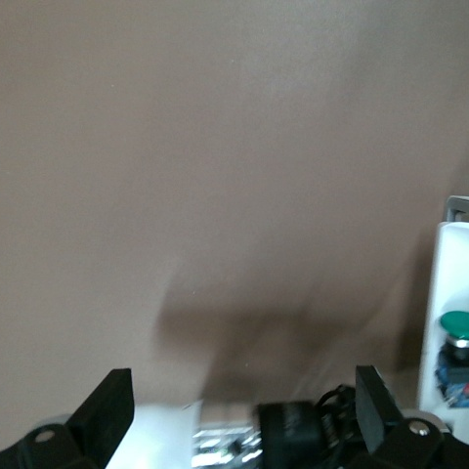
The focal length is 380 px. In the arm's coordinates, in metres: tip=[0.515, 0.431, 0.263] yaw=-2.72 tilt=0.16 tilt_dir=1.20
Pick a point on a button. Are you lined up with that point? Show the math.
Button: pixel (463, 353)
Spot straight below the gripper: (284, 235)
Gap right in the image: about 0.169 m
Gap up in the image: about -0.088 m
Image right, in the arm's axes = (cos(yaw), sin(yaw)) = (cos(-2.72), sin(-2.72)) = (-0.912, -0.409)
Image up, in the arm's axes = (-sin(yaw), cos(yaw)) = (0.409, -0.912)
Move = gap right * image right + gap up * image up = 0.169 * (-0.912, -0.409) + (-0.088) * (0.409, -0.912) = (-0.190, 0.011) m
Goal = tip + move = (0.515, 0.431) + (-0.190, 0.011) = (0.325, 0.442) m
Distance to move = sqrt((-0.190)^2 + 0.011^2) = 0.190 m
Lined up (within 0.02 m)? 0.190 >= 0.02, so no
